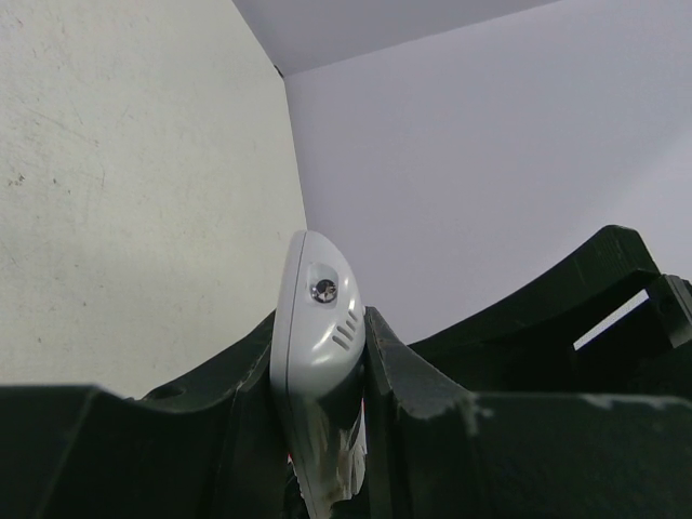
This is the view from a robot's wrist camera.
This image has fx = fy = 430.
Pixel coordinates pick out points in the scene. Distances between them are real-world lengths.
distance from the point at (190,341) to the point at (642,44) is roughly 95.2 centimeters
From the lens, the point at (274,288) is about 61.3 centimeters away.
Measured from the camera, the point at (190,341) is 37.9 centimeters away.
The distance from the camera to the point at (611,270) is 13.2 centimeters.
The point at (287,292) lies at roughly 9.6 centimeters from the camera.
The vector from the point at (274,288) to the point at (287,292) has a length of 52.5 centimeters.
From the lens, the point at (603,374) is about 15.4 centimeters away.
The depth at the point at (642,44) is 79.8 centimeters.
